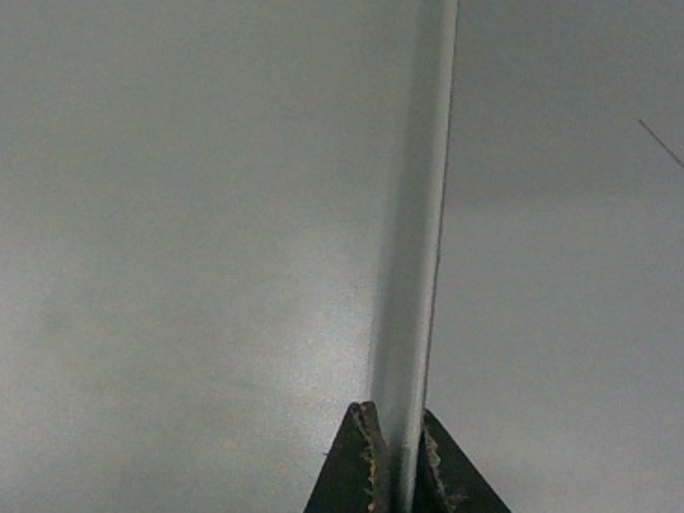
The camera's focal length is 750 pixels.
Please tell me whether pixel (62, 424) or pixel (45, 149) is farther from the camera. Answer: Pixel (45, 149).
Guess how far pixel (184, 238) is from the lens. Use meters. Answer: ~0.13 meters.
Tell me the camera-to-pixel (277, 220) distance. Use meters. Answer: ~0.12 meters.
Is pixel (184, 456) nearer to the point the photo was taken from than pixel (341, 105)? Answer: Yep.
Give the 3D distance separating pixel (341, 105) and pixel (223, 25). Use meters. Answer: ~0.03 meters.
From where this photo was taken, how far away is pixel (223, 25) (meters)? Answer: ~0.14 meters.
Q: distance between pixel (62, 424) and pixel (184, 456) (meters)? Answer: ~0.02 meters.
